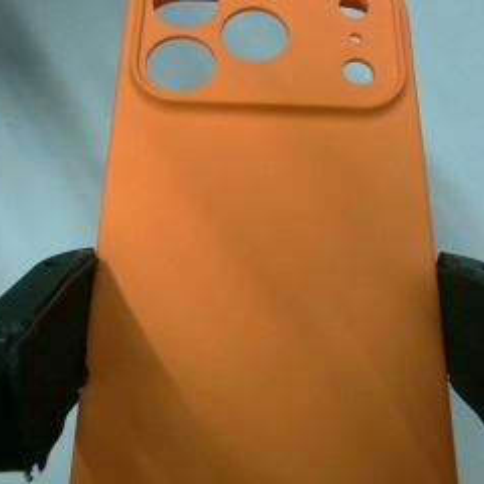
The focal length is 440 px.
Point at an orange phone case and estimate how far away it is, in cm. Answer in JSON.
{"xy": [269, 361], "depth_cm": 7.9}
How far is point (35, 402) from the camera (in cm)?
6.2
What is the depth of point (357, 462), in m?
0.074
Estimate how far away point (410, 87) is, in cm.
9.4
